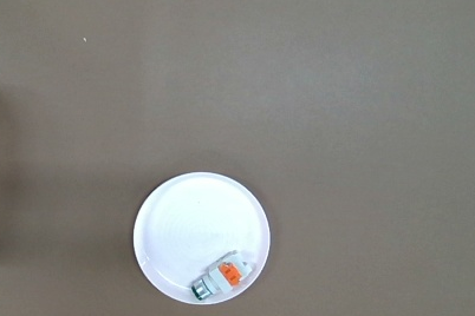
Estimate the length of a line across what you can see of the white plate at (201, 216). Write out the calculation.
True span ≈ 18.5 cm
Edges: (134, 238), (269, 238)
Apparent span = 269 − 134 = 135 px
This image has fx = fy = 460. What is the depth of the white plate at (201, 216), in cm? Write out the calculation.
Depth = focal length × true span ÷ apparent span = 460 × 18.5 ÷ 135 = 63.0 cm
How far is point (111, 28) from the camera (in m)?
0.61
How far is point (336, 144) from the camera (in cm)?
60.9
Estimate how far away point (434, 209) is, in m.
0.61
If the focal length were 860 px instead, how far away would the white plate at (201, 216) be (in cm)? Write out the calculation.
Depth = focal length × true span ÷ apparent span = 860 × 18.5 ÷ 135 = 117.9 cm
